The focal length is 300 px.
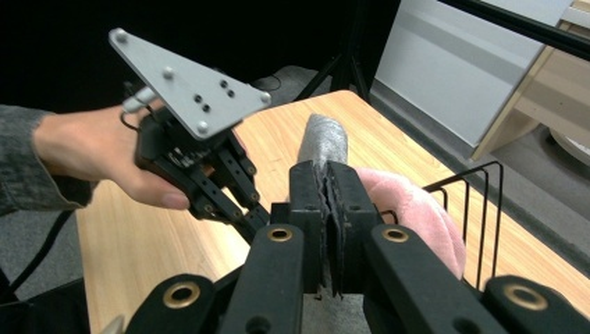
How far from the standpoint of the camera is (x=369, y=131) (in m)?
0.632

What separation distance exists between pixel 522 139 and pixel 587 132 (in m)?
0.581

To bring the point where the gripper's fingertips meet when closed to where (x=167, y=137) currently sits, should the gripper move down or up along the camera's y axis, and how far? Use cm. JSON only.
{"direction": "up", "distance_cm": 2.7}

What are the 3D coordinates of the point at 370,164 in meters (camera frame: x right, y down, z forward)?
(0.141, -0.003, 0.559)

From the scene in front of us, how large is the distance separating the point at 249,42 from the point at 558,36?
1.188 m

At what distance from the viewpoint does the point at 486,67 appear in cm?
130.3

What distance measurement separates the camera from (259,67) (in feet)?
5.364

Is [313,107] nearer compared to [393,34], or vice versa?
[313,107]

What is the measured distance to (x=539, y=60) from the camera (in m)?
1.145

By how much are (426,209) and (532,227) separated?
132.8cm

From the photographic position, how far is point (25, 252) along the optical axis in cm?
100.9

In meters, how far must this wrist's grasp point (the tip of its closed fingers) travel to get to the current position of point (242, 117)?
0.092

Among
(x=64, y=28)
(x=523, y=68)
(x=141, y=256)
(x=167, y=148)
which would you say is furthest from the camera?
(x=523, y=68)

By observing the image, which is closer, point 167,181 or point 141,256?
point 167,181

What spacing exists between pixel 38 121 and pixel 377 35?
1.489 meters

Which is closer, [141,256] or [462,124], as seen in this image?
[141,256]

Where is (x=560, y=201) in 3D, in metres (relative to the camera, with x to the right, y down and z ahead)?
(1.195, 0.155, 1.349)

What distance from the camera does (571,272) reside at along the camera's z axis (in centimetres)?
43.4

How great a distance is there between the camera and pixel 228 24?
4.500 feet

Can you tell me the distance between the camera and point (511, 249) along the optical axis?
0.452m

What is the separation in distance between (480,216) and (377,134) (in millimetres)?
240

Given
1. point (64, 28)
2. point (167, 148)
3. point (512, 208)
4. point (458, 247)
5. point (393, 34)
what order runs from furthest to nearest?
point (393, 34) > point (512, 208) > point (64, 28) > point (458, 247) > point (167, 148)

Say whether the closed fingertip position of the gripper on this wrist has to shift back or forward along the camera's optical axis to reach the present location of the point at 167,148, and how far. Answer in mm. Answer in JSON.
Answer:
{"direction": "forward", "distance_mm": 97}

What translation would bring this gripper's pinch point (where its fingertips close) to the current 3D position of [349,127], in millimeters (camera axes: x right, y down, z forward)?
(108, -89, 524)

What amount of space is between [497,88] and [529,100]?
0.421ft

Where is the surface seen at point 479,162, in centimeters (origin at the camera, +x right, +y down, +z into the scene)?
(92.2, -2.3, 149.8)

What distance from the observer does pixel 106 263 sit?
0.387 metres
